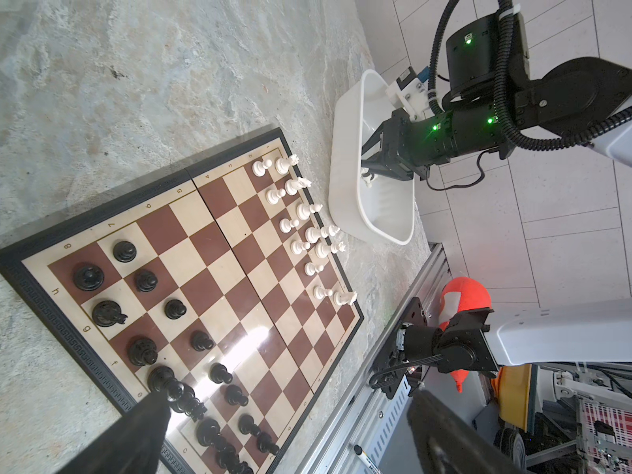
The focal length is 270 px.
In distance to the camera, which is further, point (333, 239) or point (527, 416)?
point (527, 416)

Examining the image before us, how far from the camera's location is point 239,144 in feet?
0.96

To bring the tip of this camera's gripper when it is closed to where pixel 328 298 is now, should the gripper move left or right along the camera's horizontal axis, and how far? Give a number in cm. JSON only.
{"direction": "right", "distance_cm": 2.5}

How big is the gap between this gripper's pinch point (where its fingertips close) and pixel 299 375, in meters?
0.24

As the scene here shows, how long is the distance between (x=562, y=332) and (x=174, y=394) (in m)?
0.43

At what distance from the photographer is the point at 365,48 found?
0.58 metres

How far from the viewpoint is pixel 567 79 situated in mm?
279

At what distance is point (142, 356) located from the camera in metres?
0.17

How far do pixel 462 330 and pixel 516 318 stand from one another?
6.5 cm

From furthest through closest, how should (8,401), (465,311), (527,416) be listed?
1. (527,416)
2. (465,311)
3. (8,401)

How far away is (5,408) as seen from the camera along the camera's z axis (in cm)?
14.5

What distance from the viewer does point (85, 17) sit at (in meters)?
0.22

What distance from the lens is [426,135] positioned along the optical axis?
14.83 inches

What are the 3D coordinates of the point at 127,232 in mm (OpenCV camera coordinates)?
(-152, -3, 199)

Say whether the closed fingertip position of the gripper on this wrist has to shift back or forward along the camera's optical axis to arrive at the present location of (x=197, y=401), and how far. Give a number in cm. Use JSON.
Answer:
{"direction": "forward", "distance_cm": 10.0}

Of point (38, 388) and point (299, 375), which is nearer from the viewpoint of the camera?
point (38, 388)

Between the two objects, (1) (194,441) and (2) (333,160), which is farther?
(2) (333,160)

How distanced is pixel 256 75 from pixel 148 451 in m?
0.38

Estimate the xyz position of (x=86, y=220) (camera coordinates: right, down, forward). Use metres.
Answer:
(-0.170, -0.012, 0.181)

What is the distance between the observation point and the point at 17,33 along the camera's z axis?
182 millimetres

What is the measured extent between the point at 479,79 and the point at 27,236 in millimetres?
439

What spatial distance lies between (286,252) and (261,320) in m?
0.08

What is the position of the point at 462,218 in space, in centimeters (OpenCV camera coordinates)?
(35.1, -3.8, 68.9)

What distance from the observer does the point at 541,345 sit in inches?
14.16

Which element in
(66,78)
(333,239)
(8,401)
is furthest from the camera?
(333,239)

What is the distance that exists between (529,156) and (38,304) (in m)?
0.76

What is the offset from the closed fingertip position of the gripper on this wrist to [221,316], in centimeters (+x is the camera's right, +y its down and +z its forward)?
(-8.2, 1.7, 15.6)
